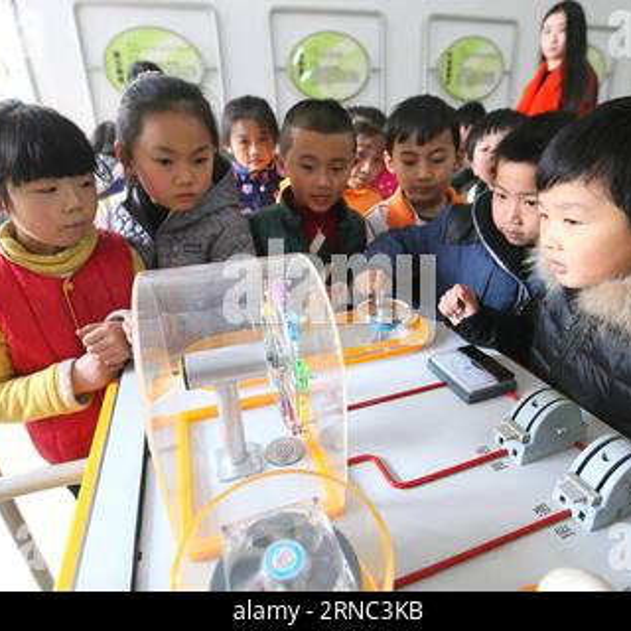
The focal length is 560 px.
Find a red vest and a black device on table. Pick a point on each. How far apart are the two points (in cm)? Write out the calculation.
Red vest: at (54, 326), depth ≈ 88.7 cm
Black device on table: at (472, 373), depth ≈ 77.4 cm
Difference across the image ≈ 63.3 cm
Depth difference = 88.7 − 77.4 = 11.3 cm
Total distance = √(difference across the image² + depth difference²) = √(63.3² + 11.3²) = 64.3 cm
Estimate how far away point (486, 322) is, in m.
0.977
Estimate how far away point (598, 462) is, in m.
0.581
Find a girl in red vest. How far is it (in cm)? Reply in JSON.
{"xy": [36, 279], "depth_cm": 86.6}
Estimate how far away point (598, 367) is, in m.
0.850
